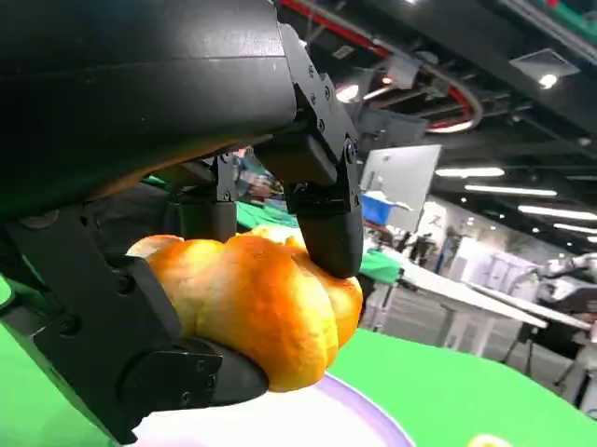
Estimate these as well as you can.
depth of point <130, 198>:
0.9 m
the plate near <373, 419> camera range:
0.3 m
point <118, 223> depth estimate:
0.9 m
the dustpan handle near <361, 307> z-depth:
not found
